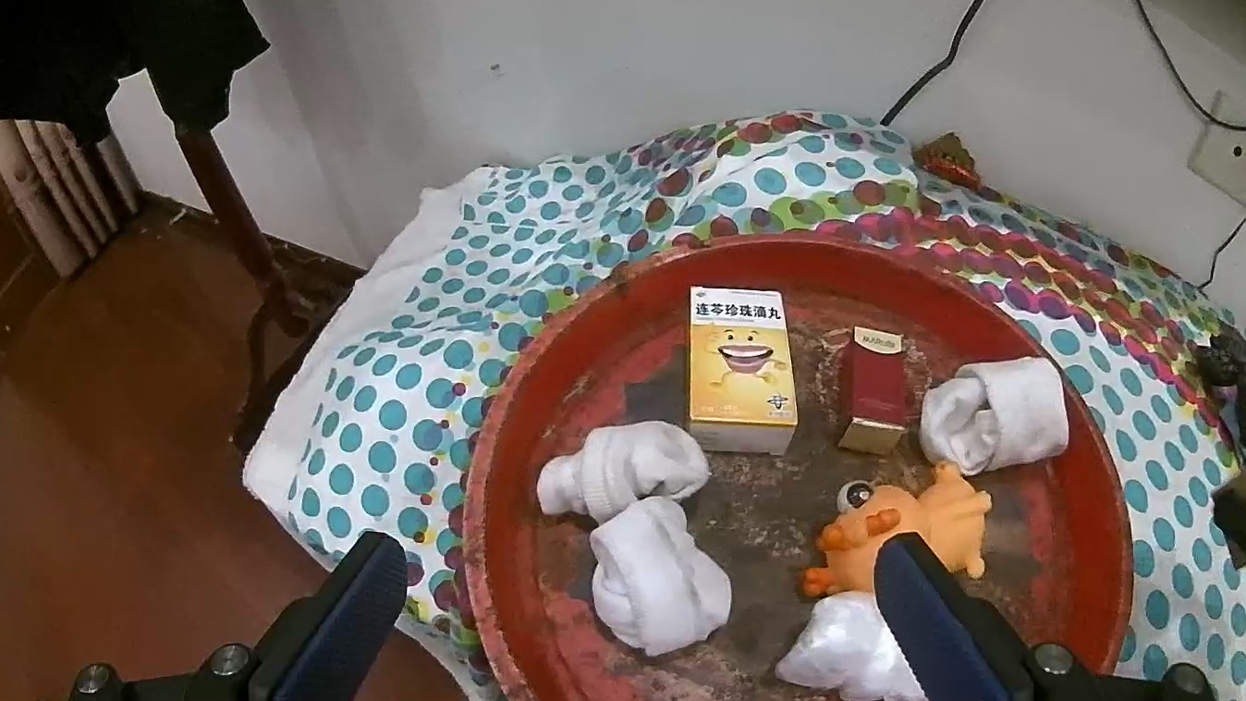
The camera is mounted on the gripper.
Prompt: To end up at the orange toy duck, should the yellow medicine box at (743,399) be nudged left or right?
[1] right [2] left
Response: 1

Prompt: With respect to the image's vertical axis, is the orange toy duck displaced down or up from the yellow medicine box at (743,399)?
[1] down [2] up
Response: 1

Prompt: Would the yellow medicine box at (743,399) be narrow enough to fit between fingers spread 1 inch apart?
[1] Yes [2] No
Response: 2

